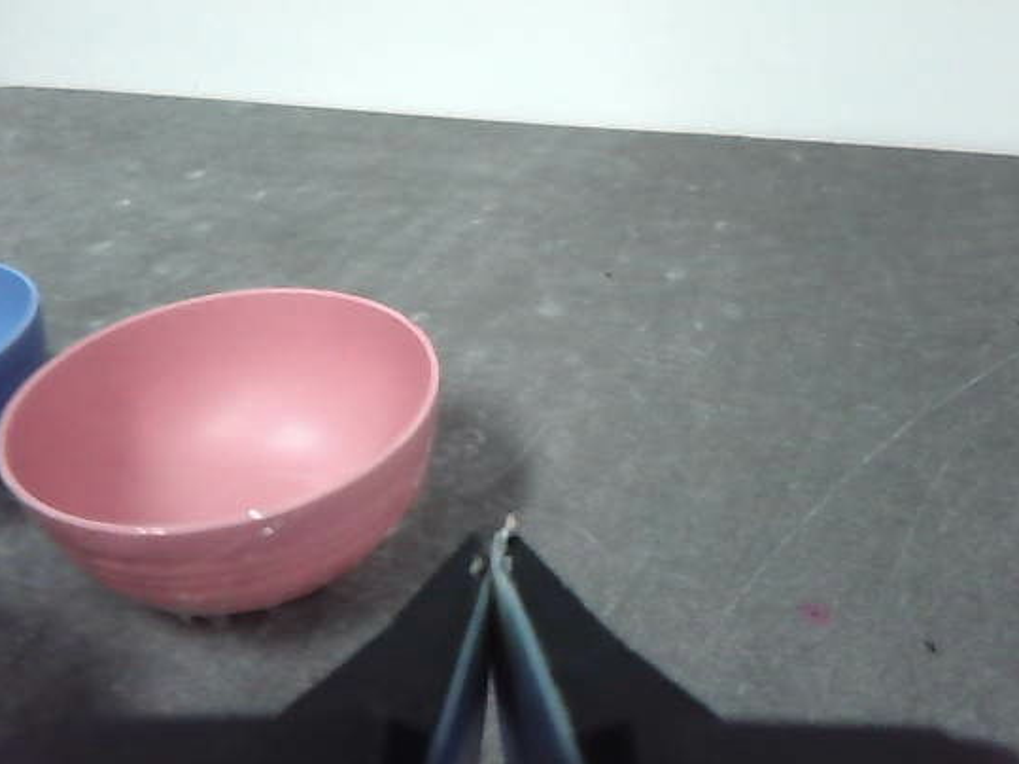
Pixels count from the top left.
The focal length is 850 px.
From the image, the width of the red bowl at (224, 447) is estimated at 13 cm.
